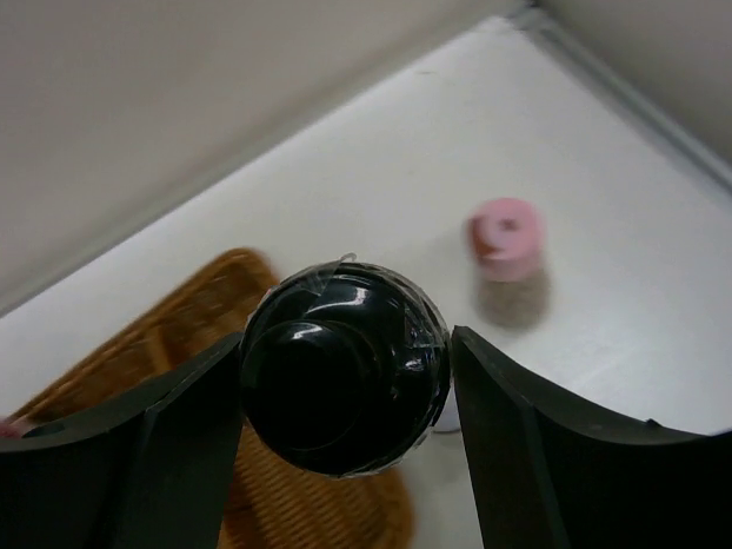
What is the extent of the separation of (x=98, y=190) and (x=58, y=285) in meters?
0.140

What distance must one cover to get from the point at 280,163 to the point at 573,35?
35.1cm

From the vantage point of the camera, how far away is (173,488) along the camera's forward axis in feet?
0.285

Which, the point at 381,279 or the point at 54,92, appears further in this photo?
the point at 54,92

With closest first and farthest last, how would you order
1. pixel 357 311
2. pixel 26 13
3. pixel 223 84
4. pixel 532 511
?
pixel 532 511, pixel 357 311, pixel 26 13, pixel 223 84

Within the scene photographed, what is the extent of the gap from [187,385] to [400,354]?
51 mm

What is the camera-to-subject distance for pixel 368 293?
4.81 inches

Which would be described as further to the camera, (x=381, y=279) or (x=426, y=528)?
(x=426, y=528)

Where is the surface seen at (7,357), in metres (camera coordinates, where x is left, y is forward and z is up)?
(0.436, 0.556, -0.101)

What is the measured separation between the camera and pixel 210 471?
106mm

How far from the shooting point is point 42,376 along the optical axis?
20.52 inches

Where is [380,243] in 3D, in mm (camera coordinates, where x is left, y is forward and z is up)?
(-14, 448, 30)

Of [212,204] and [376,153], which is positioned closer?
[376,153]

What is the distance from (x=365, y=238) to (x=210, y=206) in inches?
8.36

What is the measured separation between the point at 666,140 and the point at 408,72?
0.924 ft

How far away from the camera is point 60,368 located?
517 millimetres

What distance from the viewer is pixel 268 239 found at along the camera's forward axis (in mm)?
497

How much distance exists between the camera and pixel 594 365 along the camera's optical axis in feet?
1.110

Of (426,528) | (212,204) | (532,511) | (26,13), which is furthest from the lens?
(212,204)

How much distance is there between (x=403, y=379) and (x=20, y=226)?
605 mm

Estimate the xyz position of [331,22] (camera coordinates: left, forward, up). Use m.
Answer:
(0.037, 0.496, 0.269)

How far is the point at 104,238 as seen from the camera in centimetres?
59.6

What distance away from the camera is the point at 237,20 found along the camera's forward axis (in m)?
0.456
